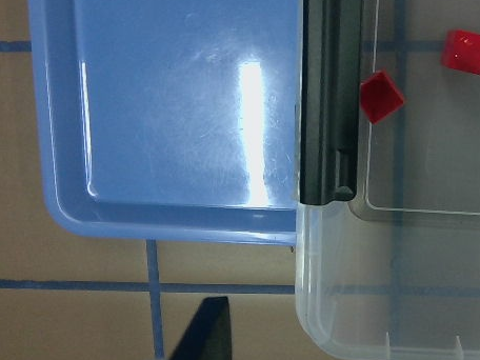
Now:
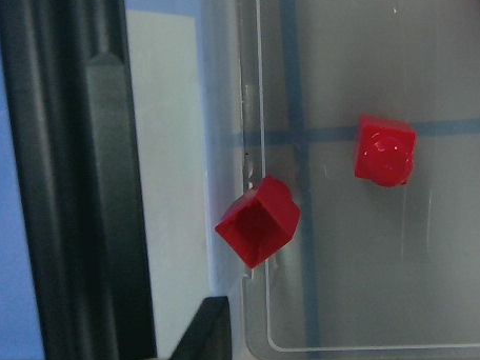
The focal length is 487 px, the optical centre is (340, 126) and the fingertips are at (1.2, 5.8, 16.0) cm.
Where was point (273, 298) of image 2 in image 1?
[371, 165]
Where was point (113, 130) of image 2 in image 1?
out of view
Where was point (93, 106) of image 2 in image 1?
out of view
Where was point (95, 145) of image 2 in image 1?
[341, 1]
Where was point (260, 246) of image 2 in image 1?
[377, 111]
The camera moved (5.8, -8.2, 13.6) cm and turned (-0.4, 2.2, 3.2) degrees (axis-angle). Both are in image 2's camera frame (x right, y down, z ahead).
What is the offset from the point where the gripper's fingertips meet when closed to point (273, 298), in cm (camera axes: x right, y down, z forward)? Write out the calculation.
Match in image 1: (371, 165)
Lens distortion: small
Without the rotation = (371, 165) rotated by (0.4, -2.2, -3.2) degrees = (354, 160)
Shift in y = 160 - 298 = -138 px
Pixels from centre = 160 - 126 = 34 px
Depth = (focal length * move down - pixels from centre * move ahead) / shift = (487 * (-8.2) - 34 * 13.6) / (-138) = (-3993.4 - 462.4) / (-138) = -4455.8 / (-138) = 32.3 cm
Right of the camera = (x - centre x) * depth / focal length = (273 - 340) * 32.3 / 487 = -4.4 cm
Down from the camera = (y - centre y) * depth / focal length = (298 - 126) * 32.3 / 487 = 11.4 cm
Offset = (right, down, depth) - fingertips = (-4.4, 11.4, 32.3) - (1.2, 5.8, 16.0) = (-5.6, 5.6, 16.3) cm
Would the fingertips close on that exact spot? no
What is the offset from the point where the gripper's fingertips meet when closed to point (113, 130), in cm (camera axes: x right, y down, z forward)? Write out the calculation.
Match in image 1: out of view, so can't triangulate
Estimated depth: about 14.8 cm
Right of the camera = (x - centre x) * depth / focal length = (113 - 340) * 14.8 / 487 = -6.9 cm
Down from the camera = (y - centre y) * depth / focal length = (130 - 126) * 14.8 / 487 = 0.1 cm
Offset = (right, down, depth) - fingertips = (-6.9, 0.1, 14.8) - (1.2, 5.8, 16.0) = (-8.1, -5.7, -1.2) cm
Would the fingertips close on that exact spot? no
